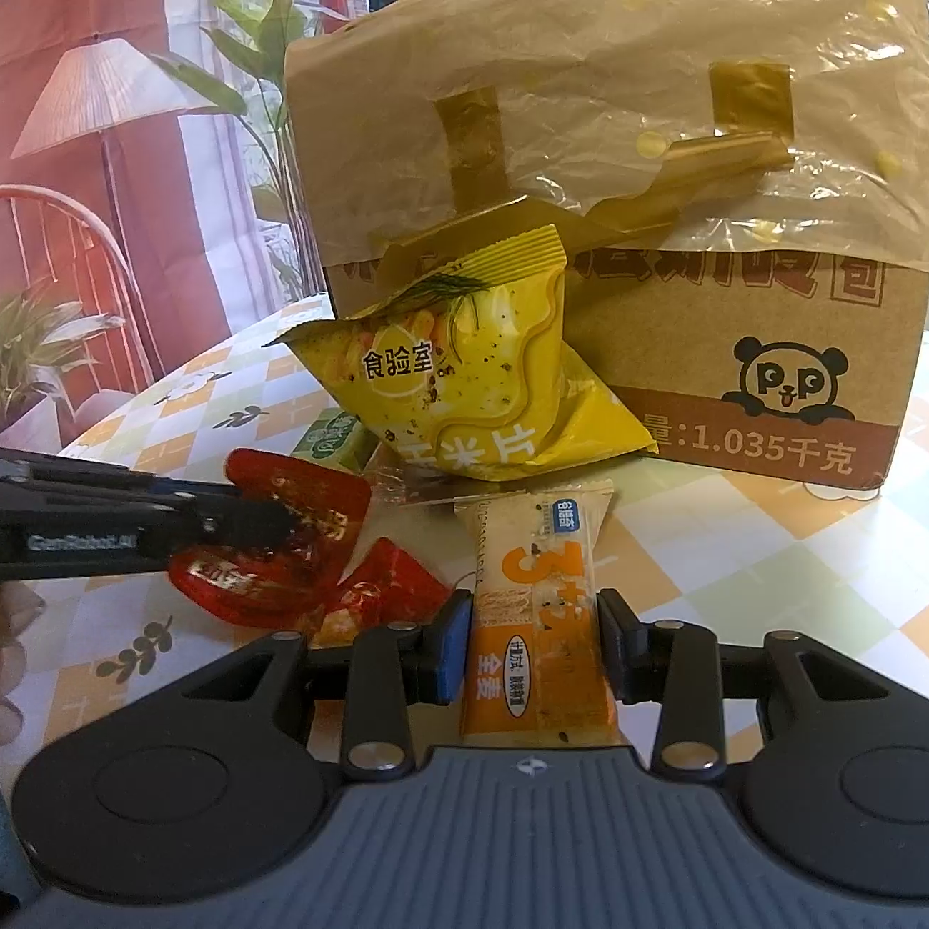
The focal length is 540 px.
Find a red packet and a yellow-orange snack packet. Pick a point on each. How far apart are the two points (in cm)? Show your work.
Red packet: pixel (284, 588), depth ≈ 17.5 cm
Yellow-orange snack packet: pixel (462, 372), depth ≈ 16.7 cm
Difference in the image plane ≈ 9.9 cm
Depth difference = 17.5 - 16.7 = 0.8 cm
Straight-line distance = √(difference in the image plane² + depth difference²) = √(9.9² + 0.8²) = 9.9 cm
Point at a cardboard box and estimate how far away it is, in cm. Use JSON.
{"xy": [764, 362], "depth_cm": 19.7}
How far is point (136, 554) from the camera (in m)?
0.114
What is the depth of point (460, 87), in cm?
17.5
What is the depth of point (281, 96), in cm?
54.5
